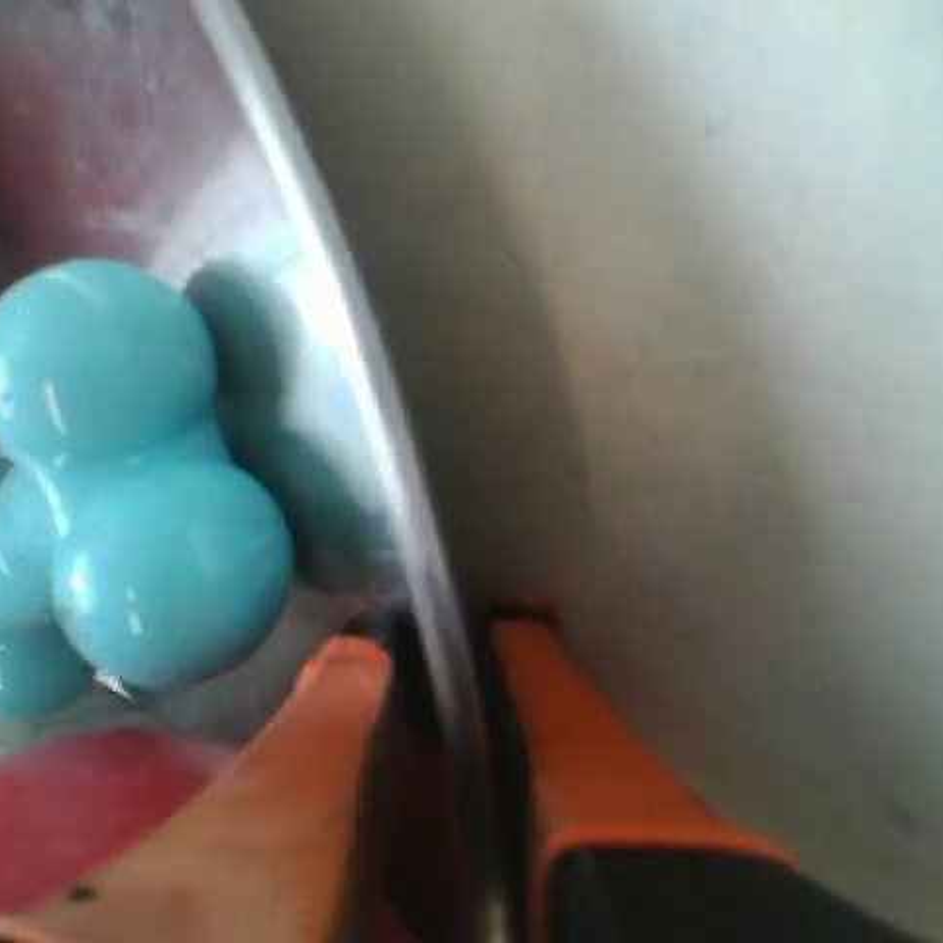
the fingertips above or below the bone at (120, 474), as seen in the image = below
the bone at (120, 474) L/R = left
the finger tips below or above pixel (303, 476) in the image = below
